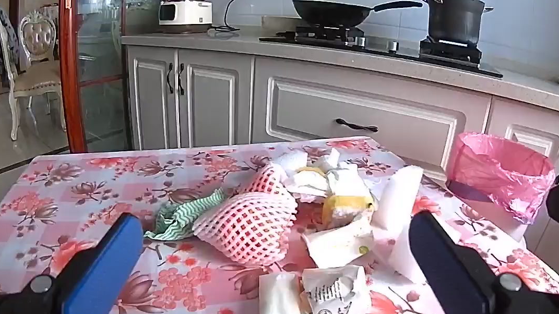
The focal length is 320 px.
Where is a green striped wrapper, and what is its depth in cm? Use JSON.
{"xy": [179, 218], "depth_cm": 36.8}
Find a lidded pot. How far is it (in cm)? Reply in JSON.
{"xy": [455, 14], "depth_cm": 85.7}
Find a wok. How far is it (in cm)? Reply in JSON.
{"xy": [333, 12], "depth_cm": 106.2}
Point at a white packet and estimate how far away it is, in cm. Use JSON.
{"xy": [281, 309], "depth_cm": 26.9}
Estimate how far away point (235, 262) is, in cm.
35.9
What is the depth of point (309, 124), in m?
1.00
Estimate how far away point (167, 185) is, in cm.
51.7
